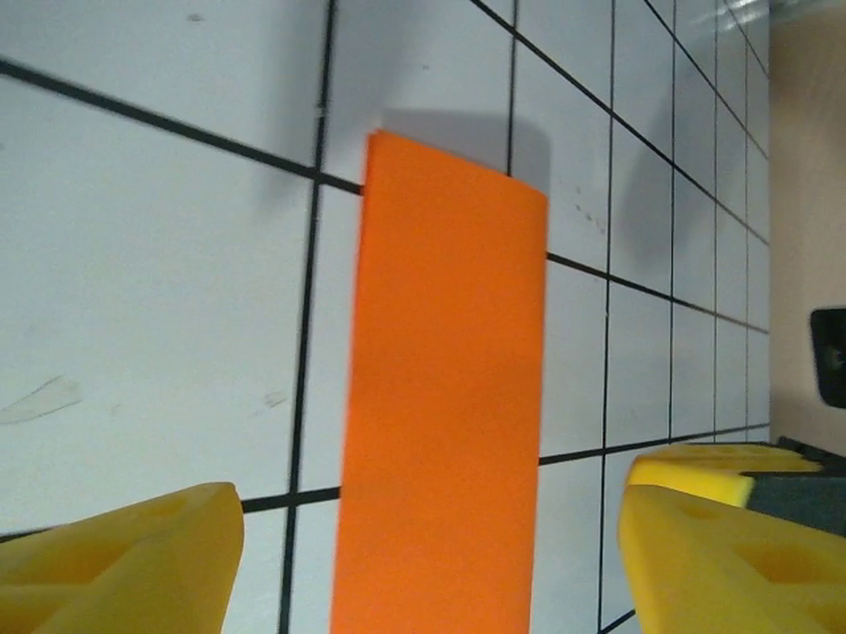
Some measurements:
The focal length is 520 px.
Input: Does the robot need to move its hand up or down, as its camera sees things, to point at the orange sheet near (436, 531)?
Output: Down.
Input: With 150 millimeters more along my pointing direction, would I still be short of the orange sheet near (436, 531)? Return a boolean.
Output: False
